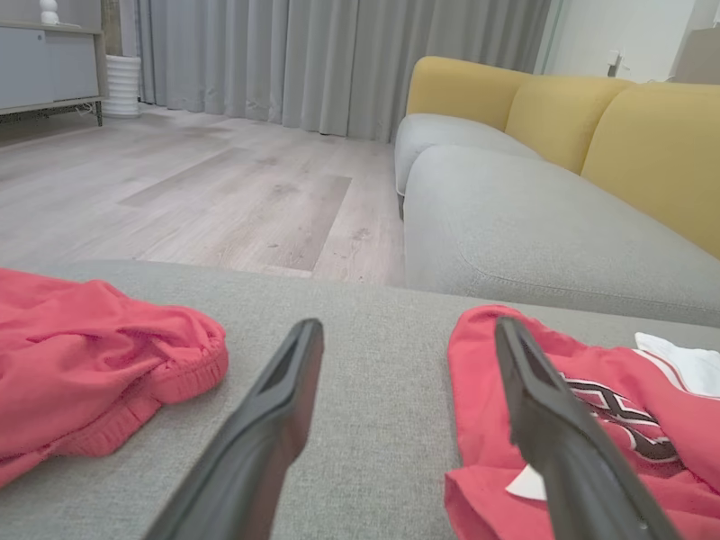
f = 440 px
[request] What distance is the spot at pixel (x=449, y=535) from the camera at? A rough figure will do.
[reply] In this image, the depth of the spot at pixel (x=449, y=535) is roughly 19 cm.
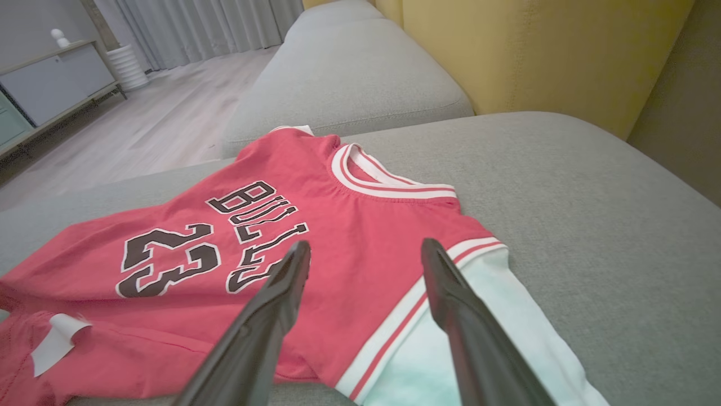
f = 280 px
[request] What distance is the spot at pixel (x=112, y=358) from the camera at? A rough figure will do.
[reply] In this image, the depth of the spot at pixel (x=112, y=358) is roughly 19 cm.
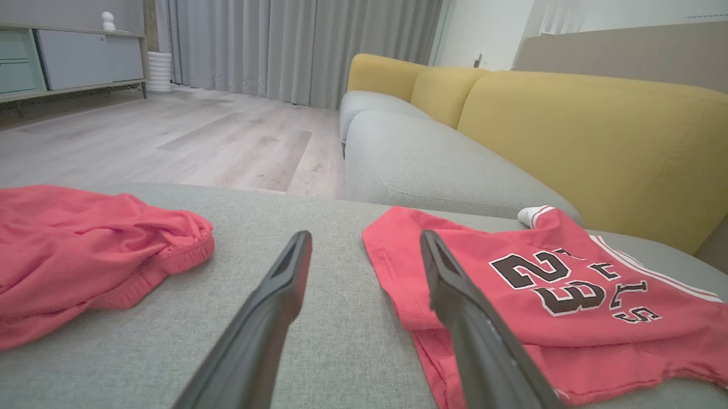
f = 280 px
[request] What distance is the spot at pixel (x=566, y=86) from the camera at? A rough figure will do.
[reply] In this image, the depth of the spot at pixel (x=566, y=86) is roughly 90 cm.
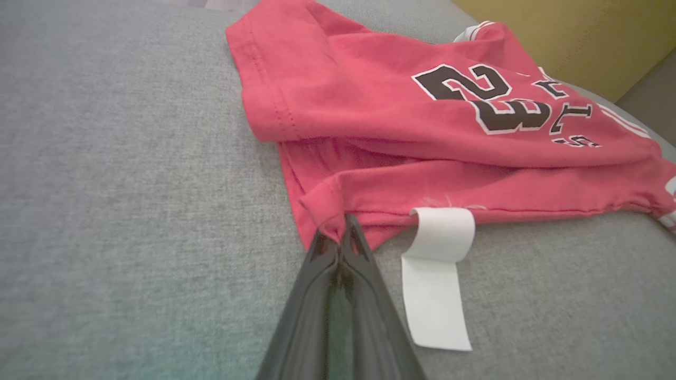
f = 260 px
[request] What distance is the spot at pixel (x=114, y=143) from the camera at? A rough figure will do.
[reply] In this image, the depth of the spot at pixel (x=114, y=143) is roughly 11 cm.
